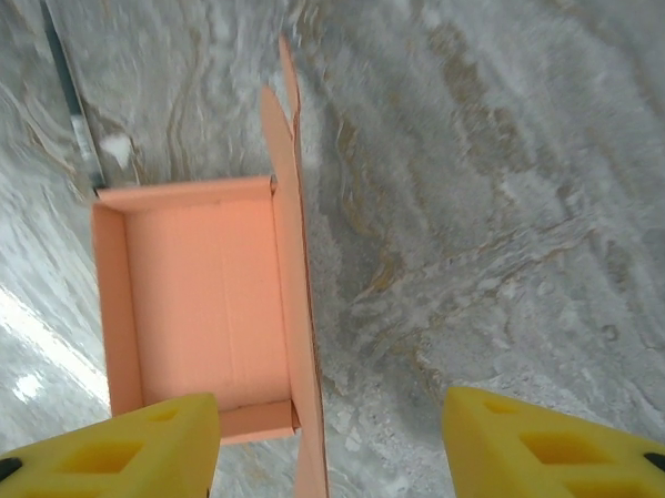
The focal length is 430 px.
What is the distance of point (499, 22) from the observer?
312 mm

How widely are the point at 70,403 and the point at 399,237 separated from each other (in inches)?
9.76

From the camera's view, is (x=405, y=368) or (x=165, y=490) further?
(x=405, y=368)

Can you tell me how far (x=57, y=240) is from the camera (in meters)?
0.280

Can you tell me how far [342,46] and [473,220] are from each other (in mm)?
154

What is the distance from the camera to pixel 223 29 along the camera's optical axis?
290 mm

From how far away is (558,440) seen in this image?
0.072 m

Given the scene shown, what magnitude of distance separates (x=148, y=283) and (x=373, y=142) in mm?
181

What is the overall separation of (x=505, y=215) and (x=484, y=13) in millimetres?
147

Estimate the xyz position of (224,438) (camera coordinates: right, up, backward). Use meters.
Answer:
(-0.063, -0.111, -0.253)

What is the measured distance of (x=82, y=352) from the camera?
0.283 meters

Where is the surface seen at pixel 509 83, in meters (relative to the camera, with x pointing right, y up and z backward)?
(0.128, 0.120, -0.314)

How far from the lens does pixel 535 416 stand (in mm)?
76

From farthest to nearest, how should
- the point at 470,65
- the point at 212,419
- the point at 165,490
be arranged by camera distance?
the point at 470,65, the point at 212,419, the point at 165,490

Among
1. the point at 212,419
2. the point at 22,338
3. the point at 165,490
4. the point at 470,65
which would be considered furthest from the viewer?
the point at 470,65

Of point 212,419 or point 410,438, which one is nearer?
point 212,419

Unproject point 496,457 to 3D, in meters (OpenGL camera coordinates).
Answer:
(0.025, -0.032, -0.067)

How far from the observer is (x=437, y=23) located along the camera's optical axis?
307mm

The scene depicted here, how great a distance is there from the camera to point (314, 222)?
0.300m

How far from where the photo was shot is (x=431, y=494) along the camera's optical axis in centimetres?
31.3

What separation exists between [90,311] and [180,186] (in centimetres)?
11.2

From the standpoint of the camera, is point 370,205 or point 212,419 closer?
point 212,419

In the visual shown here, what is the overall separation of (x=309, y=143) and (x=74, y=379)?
0.731ft
